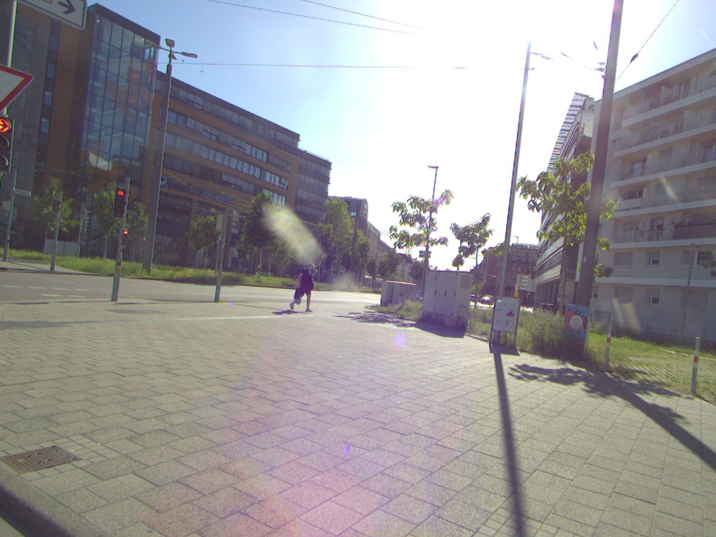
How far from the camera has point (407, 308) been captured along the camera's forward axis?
23.5 meters

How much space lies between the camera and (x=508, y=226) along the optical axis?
12743mm

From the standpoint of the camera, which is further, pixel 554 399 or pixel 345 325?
pixel 345 325

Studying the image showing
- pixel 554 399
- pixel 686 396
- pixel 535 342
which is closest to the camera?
pixel 554 399

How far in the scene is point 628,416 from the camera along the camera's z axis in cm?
597

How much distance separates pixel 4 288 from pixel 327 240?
109 feet

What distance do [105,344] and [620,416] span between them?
7.38m

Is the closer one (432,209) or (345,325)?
(345,325)

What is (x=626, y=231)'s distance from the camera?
4369 centimetres

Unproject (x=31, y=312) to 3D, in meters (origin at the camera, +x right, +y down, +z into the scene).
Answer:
(-6.80, 0.90, 11.01)

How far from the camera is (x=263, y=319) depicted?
44.4 feet

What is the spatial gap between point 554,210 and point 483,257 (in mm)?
17625

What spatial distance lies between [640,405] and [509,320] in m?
6.01

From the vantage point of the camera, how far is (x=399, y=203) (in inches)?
958

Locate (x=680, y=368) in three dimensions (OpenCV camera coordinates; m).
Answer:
(8.26, 2.46, 11.87)

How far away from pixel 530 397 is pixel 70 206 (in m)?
71.6

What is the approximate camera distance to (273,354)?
8134mm

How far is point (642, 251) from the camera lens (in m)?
40.4

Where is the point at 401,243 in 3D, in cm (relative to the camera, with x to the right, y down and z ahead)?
(224, -121, 2531)

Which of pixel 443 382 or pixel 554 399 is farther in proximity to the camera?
pixel 443 382

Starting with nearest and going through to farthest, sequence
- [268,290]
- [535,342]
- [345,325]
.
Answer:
[535,342], [345,325], [268,290]

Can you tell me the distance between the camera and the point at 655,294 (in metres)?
39.3

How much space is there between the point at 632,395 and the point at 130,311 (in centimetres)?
1134
